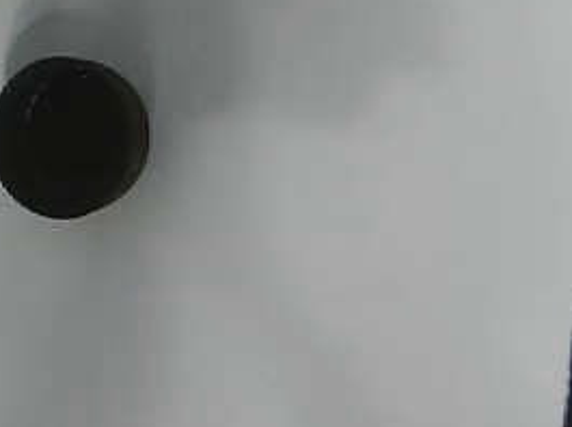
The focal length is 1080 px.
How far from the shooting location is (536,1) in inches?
12.40

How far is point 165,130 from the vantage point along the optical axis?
1.121 feet

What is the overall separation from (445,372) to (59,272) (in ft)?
0.416

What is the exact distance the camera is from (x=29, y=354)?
36.3cm

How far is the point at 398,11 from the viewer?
32.3cm

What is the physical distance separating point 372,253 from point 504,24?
0.258 ft

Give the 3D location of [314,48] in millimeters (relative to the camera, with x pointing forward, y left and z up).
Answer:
(330, -9, 51)

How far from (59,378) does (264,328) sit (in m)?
0.072

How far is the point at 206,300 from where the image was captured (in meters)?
0.347

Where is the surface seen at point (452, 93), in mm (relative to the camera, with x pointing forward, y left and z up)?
(323, -49, 36)

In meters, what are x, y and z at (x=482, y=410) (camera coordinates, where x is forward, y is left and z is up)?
(0.332, -0.057, -0.057)

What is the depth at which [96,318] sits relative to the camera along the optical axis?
14.01 inches

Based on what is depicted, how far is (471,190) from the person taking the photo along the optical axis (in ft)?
1.068

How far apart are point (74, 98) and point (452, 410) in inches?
5.71

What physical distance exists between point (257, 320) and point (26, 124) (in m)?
0.096

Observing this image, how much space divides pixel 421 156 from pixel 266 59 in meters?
0.056

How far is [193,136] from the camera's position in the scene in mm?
341

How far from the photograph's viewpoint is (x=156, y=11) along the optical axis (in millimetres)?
338
